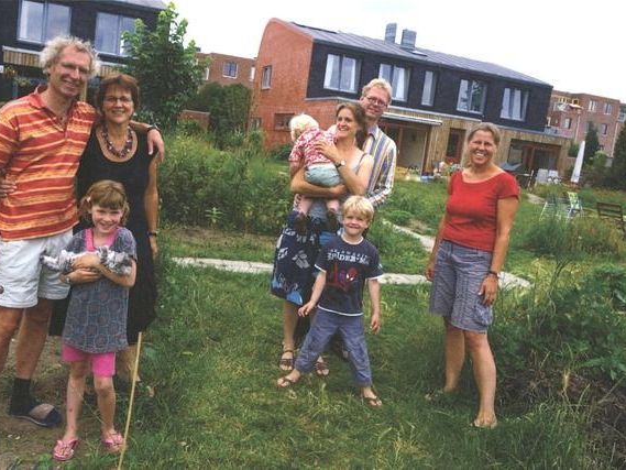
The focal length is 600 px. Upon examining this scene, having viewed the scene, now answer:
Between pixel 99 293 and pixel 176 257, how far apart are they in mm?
3808

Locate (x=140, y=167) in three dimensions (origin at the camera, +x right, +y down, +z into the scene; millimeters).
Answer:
(-920, -357, 3161)

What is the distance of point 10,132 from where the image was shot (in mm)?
2740

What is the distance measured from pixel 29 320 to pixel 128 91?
1.32 metres

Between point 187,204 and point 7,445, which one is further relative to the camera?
point 187,204

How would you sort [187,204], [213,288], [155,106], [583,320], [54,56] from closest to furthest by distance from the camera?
[54,56] < [583,320] < [213,288] < [187,204] < [155,106]

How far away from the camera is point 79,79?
2922mm

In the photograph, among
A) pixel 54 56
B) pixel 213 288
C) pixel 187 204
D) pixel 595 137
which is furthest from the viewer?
pixel 595 137

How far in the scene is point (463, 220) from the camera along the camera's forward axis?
12.0ft

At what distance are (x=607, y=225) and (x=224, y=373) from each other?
34.7ft

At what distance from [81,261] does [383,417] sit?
2032 mm

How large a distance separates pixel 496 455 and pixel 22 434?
98.5 inches

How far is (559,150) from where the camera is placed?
33455 millimetres

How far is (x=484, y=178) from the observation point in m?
3.62

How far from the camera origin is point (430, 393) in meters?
4.07

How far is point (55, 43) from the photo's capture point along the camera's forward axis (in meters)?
2.90

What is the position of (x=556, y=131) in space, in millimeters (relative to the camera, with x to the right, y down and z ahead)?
(18268, -7773, 45306)

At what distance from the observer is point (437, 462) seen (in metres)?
3.20

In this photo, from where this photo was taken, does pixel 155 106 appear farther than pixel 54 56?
Yes

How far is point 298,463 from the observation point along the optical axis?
308 cm

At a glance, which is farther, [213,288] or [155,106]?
[155,106]

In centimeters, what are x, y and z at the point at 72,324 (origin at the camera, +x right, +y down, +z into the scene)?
(-117, 43, 287)

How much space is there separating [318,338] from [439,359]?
1000 millimetres
